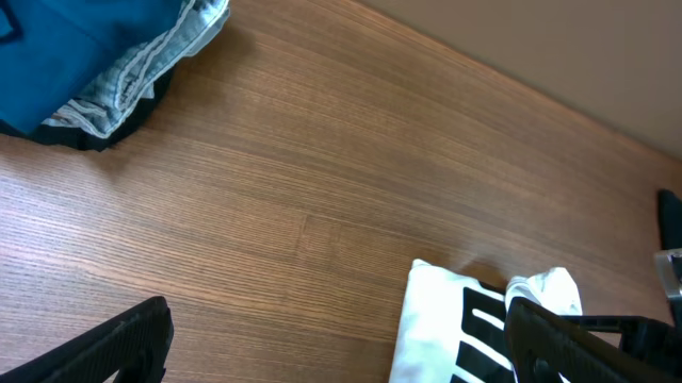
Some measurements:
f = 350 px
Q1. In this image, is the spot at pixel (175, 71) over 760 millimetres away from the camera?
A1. No

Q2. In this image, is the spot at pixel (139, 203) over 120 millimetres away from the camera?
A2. Yes

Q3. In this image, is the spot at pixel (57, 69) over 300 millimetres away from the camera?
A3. No

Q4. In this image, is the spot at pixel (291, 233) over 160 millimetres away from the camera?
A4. Yes

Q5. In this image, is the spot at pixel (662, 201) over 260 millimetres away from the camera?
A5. Yes

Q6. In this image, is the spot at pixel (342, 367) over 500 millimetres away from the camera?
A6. No

